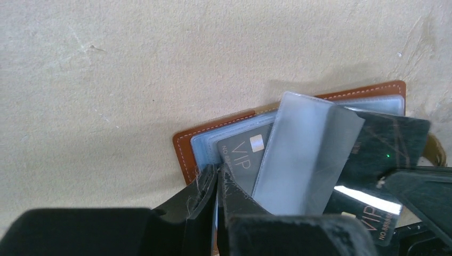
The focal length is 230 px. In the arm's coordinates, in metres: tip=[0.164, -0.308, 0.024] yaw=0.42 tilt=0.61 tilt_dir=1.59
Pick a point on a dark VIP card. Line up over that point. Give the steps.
Dark VIP card: at (243, 158)
Where the gripper would land: (213, 160)
Gap right in the picture ≈ 0.018 m
Gap up in the picture ≈ 0.004 m
Picture right, in the arm's axes = (cos(yaw), sin(yaw)) = (cos(0.42), sin(0.42)) = (0.913, 0.408)
Picture up, in the arm's axes = (-sin(yaw), cos(yaw)) = (-0.408, 0.913)
Move = gap right × picture right + gap up × picture up = 0.018 × (0.913, 0.408) + 0.004 × (-0.408, 0.913) = (0.015, 0.011) m
Target = tip + move = (0.164, -0.308) + (0.015, 0.011) = (0.179, -0.297) m
Length of the move = √(0.015² + 0.011²) = 0.019 m
Lined up before moving (within 0.02 m)? 0.019 < 0.02, so yes
